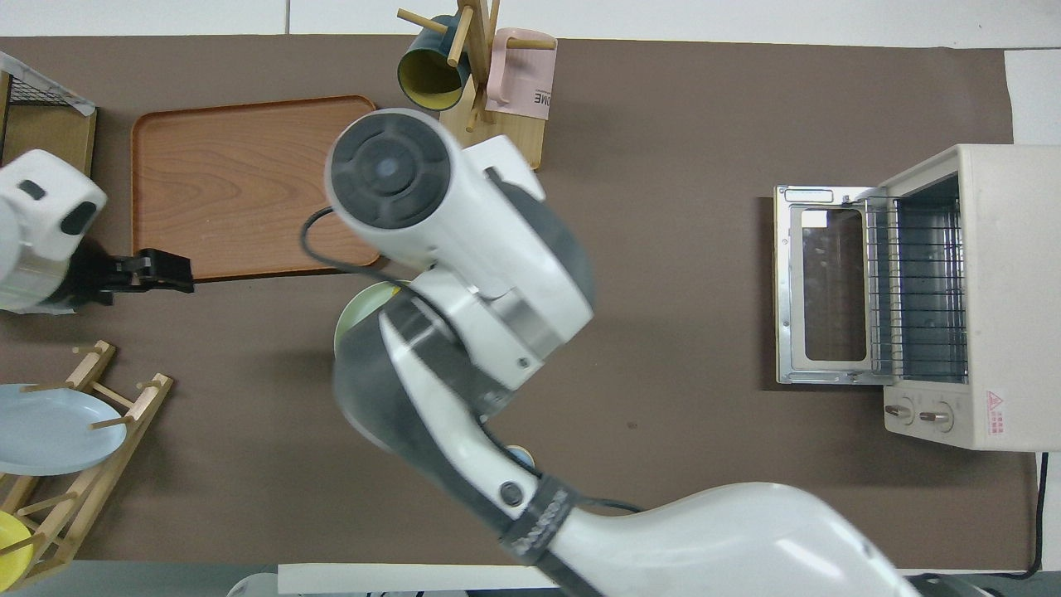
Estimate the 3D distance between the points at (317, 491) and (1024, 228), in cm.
96.4
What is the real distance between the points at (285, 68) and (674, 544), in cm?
88.2
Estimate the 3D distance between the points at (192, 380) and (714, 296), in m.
0.784
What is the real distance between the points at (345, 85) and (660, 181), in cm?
51.0
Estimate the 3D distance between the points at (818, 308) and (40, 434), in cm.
107.3
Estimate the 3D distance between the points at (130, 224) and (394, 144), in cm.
77.1
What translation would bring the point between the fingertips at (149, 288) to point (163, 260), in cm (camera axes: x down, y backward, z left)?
-2.5, 8.3, -6.9
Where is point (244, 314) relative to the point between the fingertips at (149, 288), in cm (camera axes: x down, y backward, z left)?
3.6, -20.5, -0.3
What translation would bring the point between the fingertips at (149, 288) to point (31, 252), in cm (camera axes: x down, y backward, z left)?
-2.4, 20.3, -4.6
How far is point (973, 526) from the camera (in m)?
0.825
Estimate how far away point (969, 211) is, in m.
0.665
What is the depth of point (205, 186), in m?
0.859
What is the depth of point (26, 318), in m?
0.845
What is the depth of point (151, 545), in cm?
81.1
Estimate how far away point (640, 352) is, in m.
0.845
